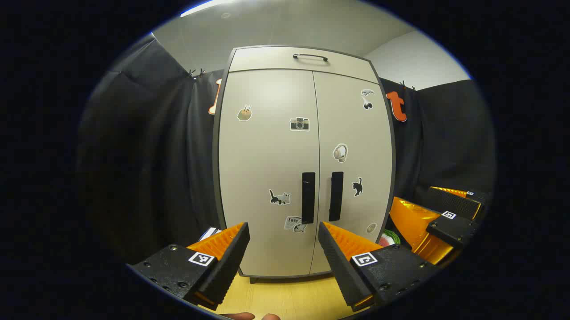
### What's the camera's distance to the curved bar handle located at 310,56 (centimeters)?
34 centimeters

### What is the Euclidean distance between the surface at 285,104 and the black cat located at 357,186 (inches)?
12 inches

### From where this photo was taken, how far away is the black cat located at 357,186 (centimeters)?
33 centimeters

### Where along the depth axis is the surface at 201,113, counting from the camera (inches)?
29 inches

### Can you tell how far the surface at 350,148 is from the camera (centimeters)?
33 centimeters

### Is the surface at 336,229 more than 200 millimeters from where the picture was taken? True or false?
false

